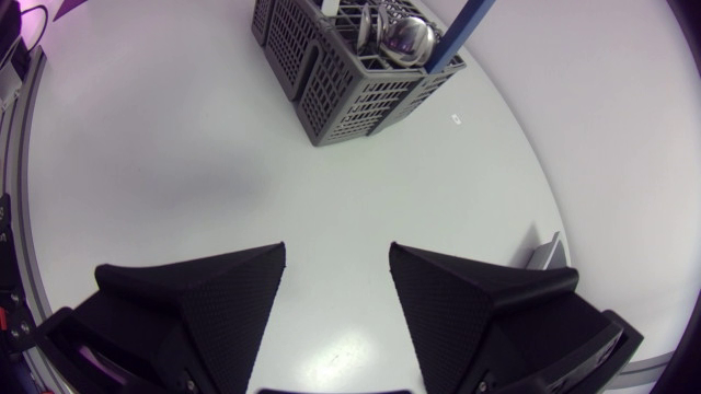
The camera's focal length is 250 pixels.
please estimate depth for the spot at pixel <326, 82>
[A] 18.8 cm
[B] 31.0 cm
[A] 18.8 cm
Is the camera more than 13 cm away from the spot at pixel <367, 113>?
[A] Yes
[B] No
[A] Yes
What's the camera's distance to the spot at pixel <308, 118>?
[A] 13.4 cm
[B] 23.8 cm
[B] 23.8 cm
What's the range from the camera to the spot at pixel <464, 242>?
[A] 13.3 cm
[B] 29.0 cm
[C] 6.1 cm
[B] 29.0 cm
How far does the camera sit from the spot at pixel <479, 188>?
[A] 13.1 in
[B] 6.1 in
[A] 13.1 in
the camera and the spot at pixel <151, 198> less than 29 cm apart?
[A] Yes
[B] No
[A] Yes
